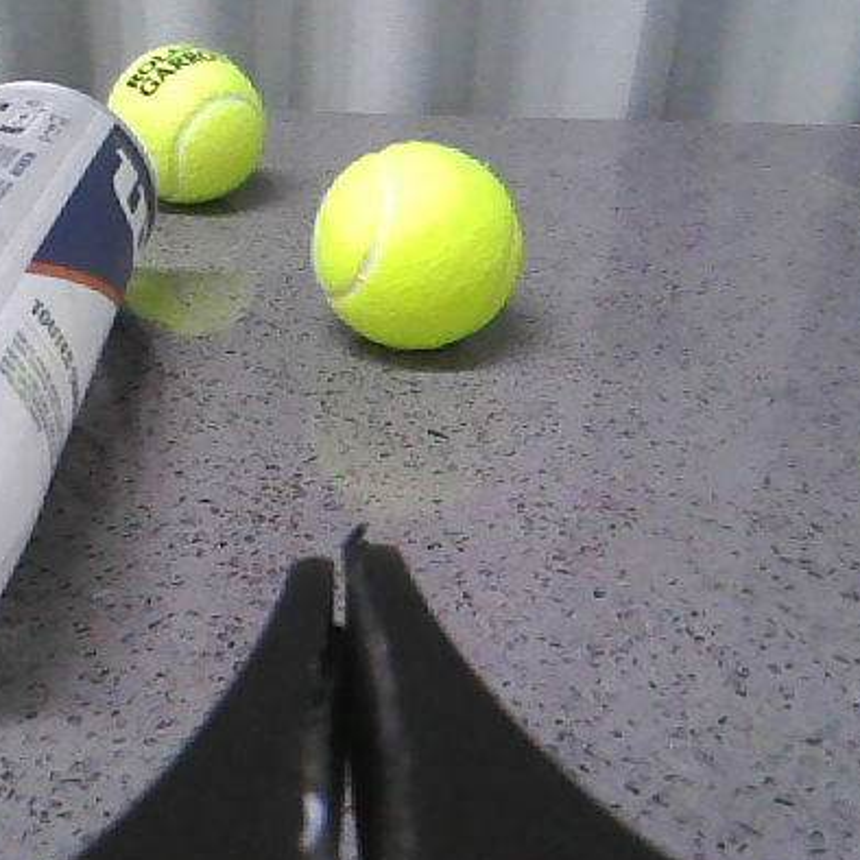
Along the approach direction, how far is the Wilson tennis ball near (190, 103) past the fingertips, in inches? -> Approximately 13.5 inches.
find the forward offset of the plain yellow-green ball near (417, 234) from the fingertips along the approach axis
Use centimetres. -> 21.2 centimetres forward.
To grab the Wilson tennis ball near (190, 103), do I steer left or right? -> Looks like left.
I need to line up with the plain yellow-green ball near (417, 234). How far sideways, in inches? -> For the plain yellow-green ball near (417, 234): 0.9 inches to the right.
